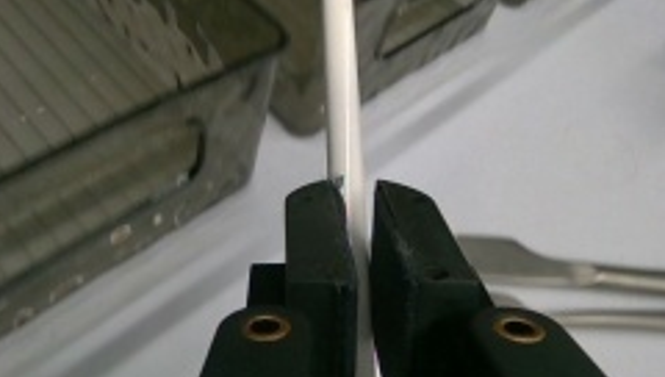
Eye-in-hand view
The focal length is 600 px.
For my depth test, please say which of the white chopstick at column 336, row 40 and point column 436, row 79 is the farther object.
Answer:
Point column 436, row 79 is further.
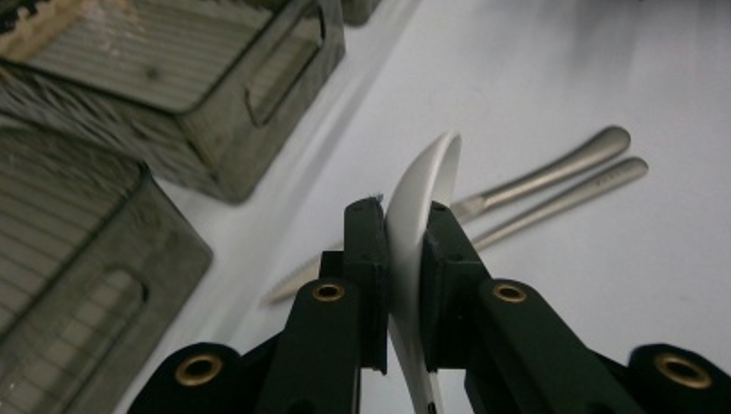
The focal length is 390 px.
For my depth test, please say which of the white spoon at column 420, row 214 and point column 438, row 36 is the farther object.
Answer:
Point column 438, row 36 is further.
